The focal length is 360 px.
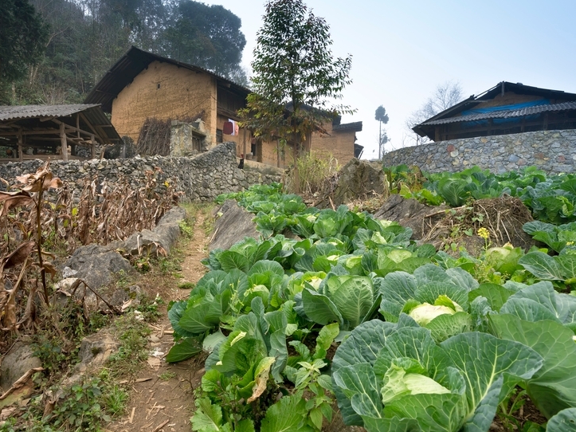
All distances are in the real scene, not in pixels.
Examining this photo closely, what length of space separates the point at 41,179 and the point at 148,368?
1182 mm

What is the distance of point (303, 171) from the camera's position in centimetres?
849

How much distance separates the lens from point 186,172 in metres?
12.5

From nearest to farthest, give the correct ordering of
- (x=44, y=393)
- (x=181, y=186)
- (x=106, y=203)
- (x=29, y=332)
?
(x=44, y=393) → (x=29, y=332) → (x=106, y=203) → (x=181, y=186)

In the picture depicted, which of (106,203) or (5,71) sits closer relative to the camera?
(106,203)

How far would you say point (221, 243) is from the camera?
15.7 feet

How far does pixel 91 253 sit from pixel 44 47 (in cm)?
2172

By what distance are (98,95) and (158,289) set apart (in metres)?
20.7

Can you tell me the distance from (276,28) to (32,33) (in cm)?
1448

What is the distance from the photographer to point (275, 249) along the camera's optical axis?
2.36m

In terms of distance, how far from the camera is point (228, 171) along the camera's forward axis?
14890 millimetres

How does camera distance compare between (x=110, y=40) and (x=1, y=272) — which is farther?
(x=110, y=40)

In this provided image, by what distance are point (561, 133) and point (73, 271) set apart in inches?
614

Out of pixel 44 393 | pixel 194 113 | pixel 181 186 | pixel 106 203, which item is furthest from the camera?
pixel 194 113

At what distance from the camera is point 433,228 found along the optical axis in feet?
11.8

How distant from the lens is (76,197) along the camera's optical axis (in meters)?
8.82

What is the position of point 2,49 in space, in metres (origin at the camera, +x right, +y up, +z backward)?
(-14.66, 8.58, -16.93)

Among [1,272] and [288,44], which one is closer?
[1,272]

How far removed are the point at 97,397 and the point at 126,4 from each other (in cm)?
3806

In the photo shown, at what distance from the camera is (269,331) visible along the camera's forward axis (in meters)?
1.41

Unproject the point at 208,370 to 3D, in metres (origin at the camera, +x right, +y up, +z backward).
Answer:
(-0.36, -0.68, -1.55)

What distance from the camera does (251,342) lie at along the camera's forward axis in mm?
1339

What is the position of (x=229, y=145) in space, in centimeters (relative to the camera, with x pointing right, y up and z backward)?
(-254, 302, -1508)
